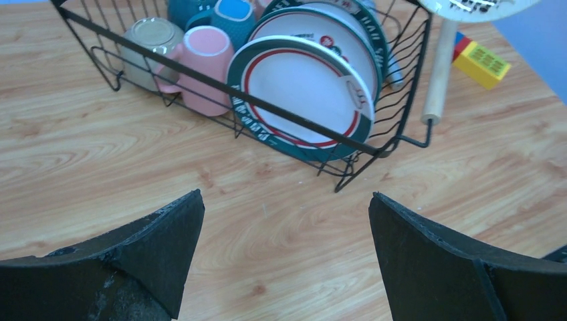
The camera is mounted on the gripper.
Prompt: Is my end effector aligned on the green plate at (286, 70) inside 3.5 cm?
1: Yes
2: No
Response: 2

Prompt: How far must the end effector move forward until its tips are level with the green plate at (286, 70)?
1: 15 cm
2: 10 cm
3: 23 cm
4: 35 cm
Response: 3

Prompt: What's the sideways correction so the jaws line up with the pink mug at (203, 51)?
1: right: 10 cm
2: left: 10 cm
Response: 2

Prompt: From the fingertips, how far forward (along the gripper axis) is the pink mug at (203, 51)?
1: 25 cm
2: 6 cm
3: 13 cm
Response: 1

